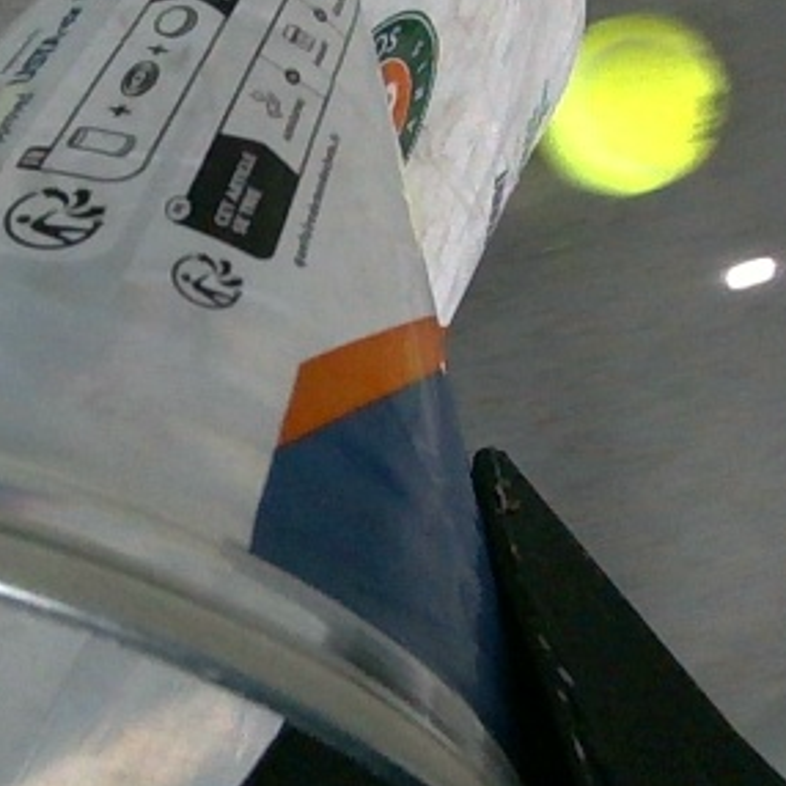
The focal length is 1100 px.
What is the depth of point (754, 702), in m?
0.501
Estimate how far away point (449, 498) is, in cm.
7.8
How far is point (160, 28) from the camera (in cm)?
9.7
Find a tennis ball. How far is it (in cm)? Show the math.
Location: (647, 97)
Edge pixels: (608, 195), (677, 24)
Size in pixels = √((677 − 608)² + (195 − 24)²) = 184 px
Real size ≈ 6.7 cm
Depth = focal length × real size ÷ size in pixels = 1100 × 6.7 ÷ 184 = 40.1 cm
